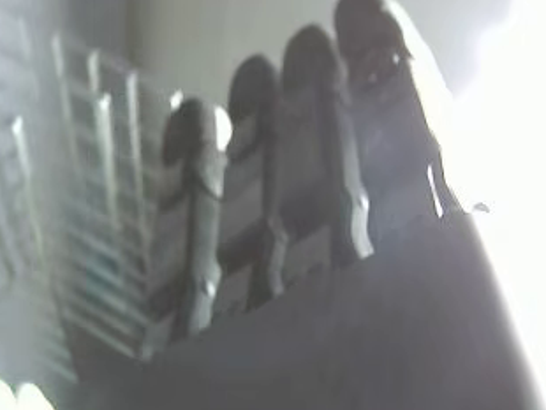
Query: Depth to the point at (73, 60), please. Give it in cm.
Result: It's roughly 39.7 centimeters from the lens.
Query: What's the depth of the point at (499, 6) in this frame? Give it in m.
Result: Maybe 0.349 meters.
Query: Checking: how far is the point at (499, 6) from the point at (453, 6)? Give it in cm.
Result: Just about 2.6 centimeters.
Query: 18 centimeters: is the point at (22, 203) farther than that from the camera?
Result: yes
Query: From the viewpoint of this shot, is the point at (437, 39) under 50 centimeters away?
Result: yes
